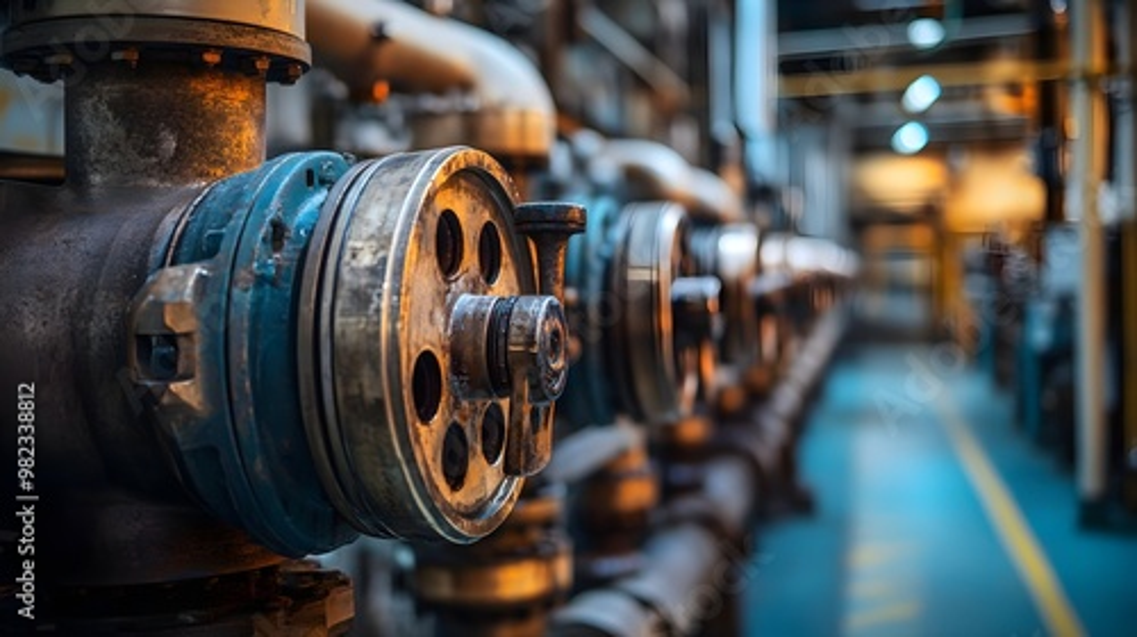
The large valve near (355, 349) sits 51.2 in from the camera.
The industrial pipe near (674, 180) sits 136.2 in from the camera.
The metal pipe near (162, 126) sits 59.1 in from the camera.
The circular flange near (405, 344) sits 51.5 in from the camera.
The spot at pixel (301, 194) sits 55.6 in from the camera.
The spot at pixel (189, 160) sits 59.6 in from the camera.
